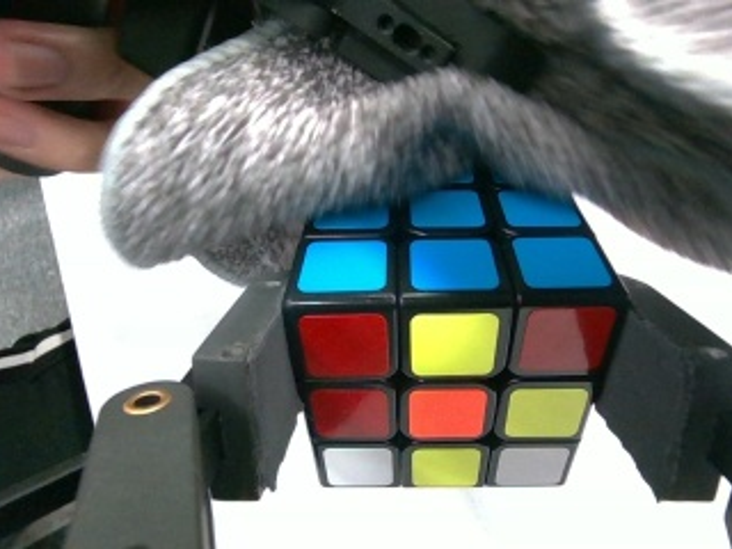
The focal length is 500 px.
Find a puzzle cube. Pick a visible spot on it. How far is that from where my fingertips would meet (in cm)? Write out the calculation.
Where the fingertips would meet: pixel (443, 303), depth ~ 11.2 cm
Puzzle cube: pixel (456, 298), depth ~ 7.6 cm
Forward = object depth - fingertip depth = 7.6 - 11.2 = -3.6 cm
Right of the fingertips ~ -0.1 cm
Down from the fingertips ~ -0.3 cm
Distance = sqrt(forward**2 + right**2 + down**2) = sqrt((-3.6)**2 + (-0.1)**2 + (-0.3)**2) = 3.6 cm
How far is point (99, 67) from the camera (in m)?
0.123
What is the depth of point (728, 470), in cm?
6.5
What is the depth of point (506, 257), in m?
0.083
